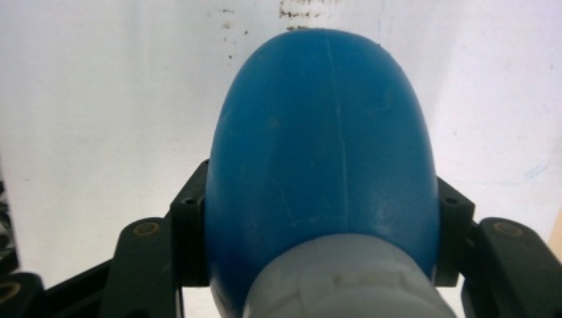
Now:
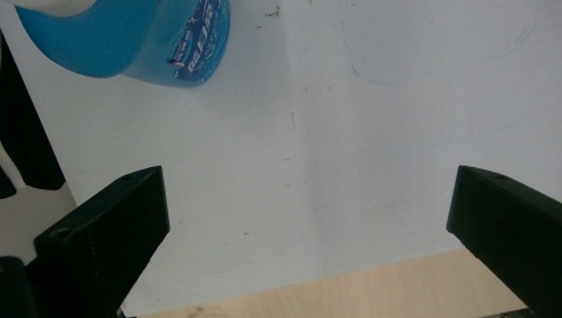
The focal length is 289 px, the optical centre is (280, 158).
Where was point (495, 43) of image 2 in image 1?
[504, 172]
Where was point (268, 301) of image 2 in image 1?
out of view
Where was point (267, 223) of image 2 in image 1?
hidden
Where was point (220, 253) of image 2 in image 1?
hidden
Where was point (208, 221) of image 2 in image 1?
hidden
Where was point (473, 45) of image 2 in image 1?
[485, 168]
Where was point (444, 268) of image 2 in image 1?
out of view
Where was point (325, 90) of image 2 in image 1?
hidden
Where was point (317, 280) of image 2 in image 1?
out of view
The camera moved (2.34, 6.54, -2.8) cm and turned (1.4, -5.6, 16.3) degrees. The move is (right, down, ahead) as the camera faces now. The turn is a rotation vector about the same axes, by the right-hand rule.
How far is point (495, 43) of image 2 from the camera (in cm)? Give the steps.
In image 1: (504, 172)
Lens distortion: small
With the camera's turn undone = (504, 172) rotated by (-1.4, 5.6, -16.3) degrees = (548, 107)
Disparity in y = 107 - 43 = 64 px
Pixels from centre = 107 - 158 = -51 px
Depth = (focal length × move down - pixels from centre × move ahead) / disparity = (289 × 6.54 - (-51) × (-2.8)) / 64 = (1890.06 - 142.8) / 64 = 1747.26 / 64 = 27.3 cm
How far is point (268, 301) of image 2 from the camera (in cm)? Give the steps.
In image 1: out of view, so can't triangulate
Estimated depth ≈ 33.6 cm
